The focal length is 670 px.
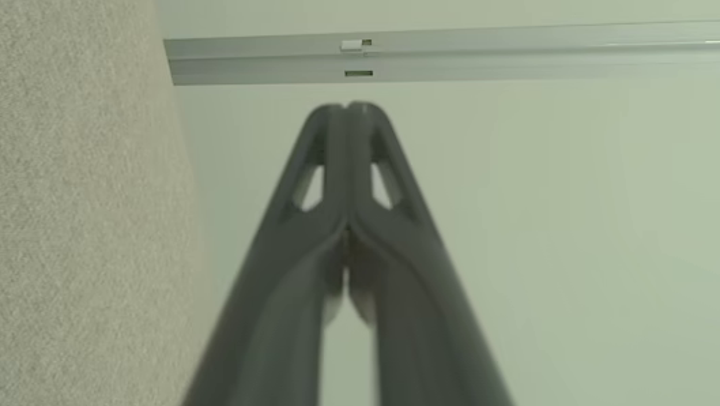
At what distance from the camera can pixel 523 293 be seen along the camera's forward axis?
1.059 metres

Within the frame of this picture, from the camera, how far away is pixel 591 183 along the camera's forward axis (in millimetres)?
905

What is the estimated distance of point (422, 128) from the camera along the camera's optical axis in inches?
33.47

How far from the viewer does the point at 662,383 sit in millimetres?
1205

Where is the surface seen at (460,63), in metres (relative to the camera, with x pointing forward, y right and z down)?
(0.779, 0.122, -0.167)

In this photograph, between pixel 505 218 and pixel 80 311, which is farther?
pixel 505 218

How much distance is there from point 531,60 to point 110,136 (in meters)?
0.562

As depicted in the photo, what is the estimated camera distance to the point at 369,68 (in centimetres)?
78.8

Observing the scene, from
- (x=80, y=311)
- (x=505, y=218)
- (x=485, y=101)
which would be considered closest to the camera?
(x=80, y=311)

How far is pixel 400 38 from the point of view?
0.755m

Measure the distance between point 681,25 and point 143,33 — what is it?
0.605 metres

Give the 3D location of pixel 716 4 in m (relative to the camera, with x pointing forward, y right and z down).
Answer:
(0.710, 0.392, -0.216)

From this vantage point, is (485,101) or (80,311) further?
(485,101)

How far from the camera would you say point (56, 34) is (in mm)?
276

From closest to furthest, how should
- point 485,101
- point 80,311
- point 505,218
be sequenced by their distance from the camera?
point 80,311, point 485,101, point 505,218

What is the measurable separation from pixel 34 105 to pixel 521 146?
2.277 ft

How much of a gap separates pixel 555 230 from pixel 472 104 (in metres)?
0.256

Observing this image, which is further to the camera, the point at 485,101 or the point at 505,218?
the point at 505,218

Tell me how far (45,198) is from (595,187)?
77.6 cm

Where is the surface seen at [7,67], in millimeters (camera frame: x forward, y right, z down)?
(240, -134, -51)

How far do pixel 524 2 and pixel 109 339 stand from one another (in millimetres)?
569

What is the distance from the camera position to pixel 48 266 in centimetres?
27.9

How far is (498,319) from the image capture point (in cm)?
109.7
